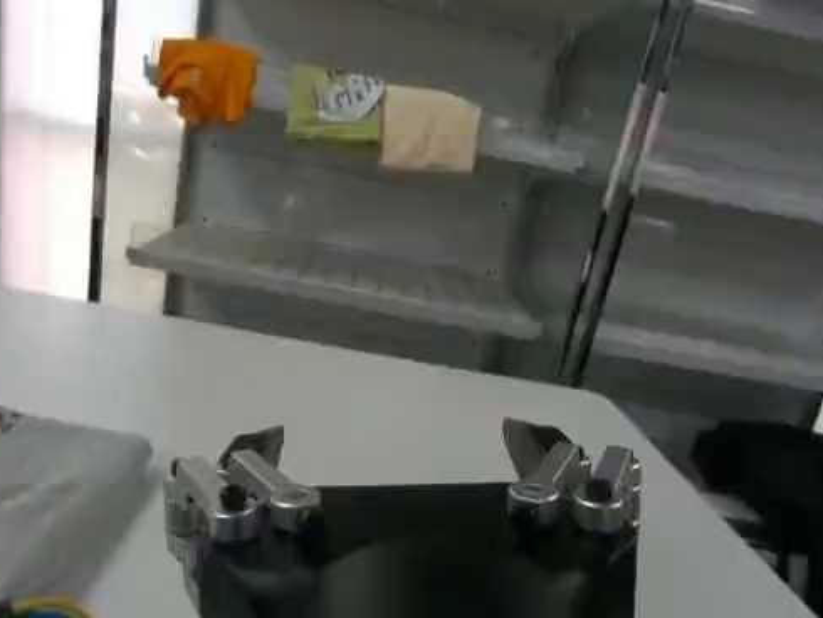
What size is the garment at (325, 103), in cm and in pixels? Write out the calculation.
Real span ~ 17.9 cm
Endpoints: (290, 101), (380, 108)
Apparent span = sqrt((380 - 290)**2 + (108 - 101)**2) = 90 px
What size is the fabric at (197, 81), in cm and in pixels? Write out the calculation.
Real span ~ 19.0 cm
Endpoints: (156, 79), (252, 85)
Apparent span = sqrt((252 - 156)**2 + (85 - 79)**2) = 96 px
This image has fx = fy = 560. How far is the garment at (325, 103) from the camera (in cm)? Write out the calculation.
Distance from the camera = focal length * real span / apparent span = 560 * 17.9 / 90 = 111.4 cm
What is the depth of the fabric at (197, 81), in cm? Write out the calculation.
Distance from the camera = focal length * real span / apparent span = 560 * 19.0 / 96 = 110.8 cm
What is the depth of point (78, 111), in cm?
169.0
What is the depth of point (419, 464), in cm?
44.5
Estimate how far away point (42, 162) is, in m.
1.734
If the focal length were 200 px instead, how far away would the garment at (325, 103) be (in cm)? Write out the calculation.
Distance from the camera = focal length * real span / apparent span = 200 * 17.9 / 90 = 39.8 cm
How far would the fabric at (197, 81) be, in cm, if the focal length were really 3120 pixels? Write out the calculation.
Distance from the camera = focal length * real span / apparent span = 3120 * 19.0 / 96 = 617.5 cm
